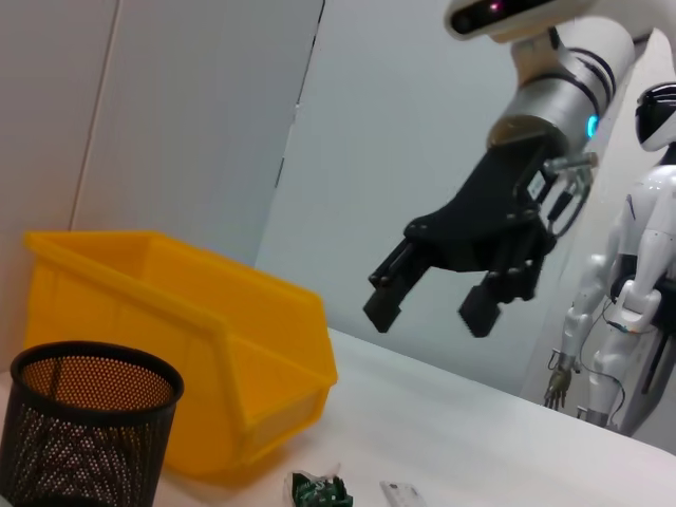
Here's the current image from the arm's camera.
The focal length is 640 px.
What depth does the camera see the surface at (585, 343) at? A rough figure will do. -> 90 inches
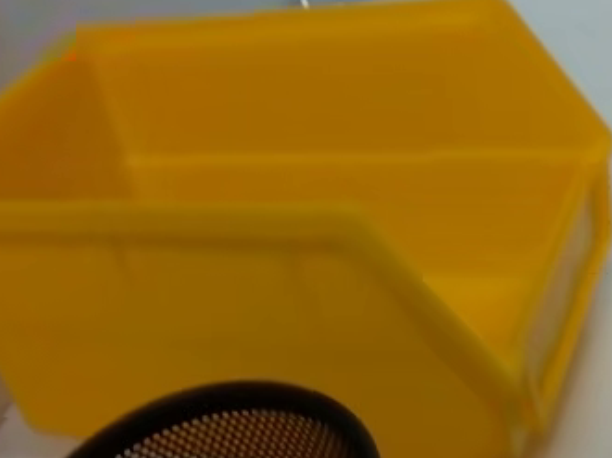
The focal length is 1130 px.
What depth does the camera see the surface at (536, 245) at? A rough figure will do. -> 17 inches
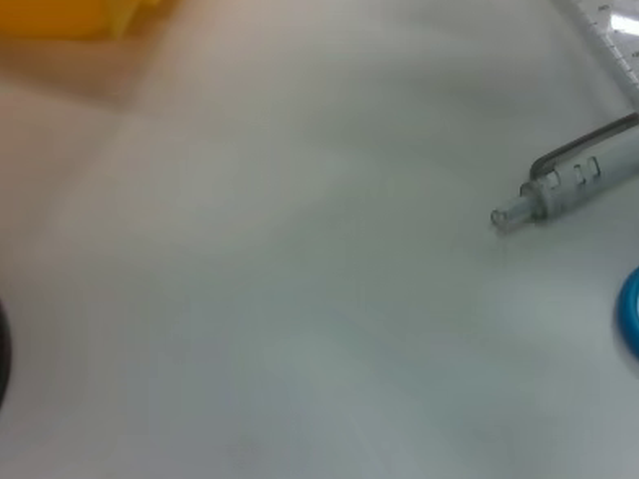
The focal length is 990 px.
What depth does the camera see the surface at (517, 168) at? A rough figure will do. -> 11 inches
